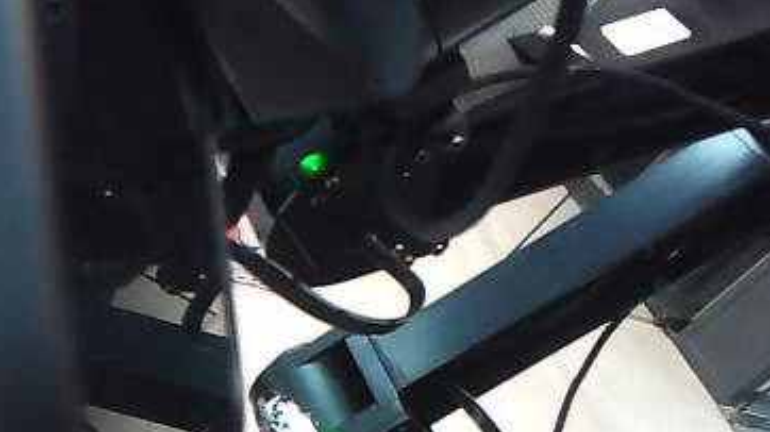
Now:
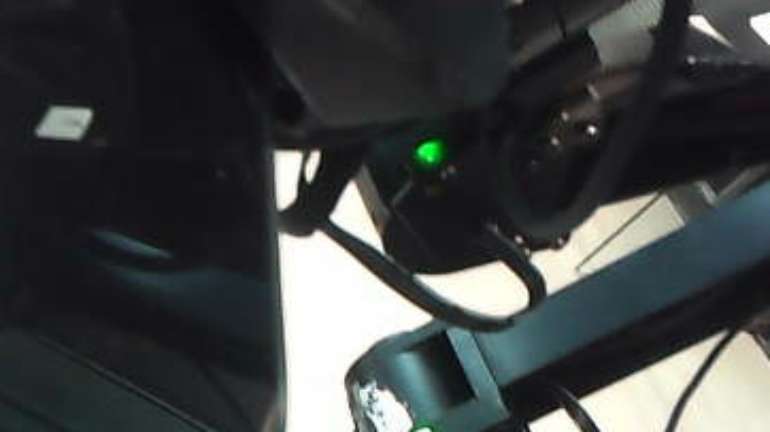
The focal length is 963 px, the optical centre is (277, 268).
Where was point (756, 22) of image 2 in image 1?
[607, 30]
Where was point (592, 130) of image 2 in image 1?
[458, 140]
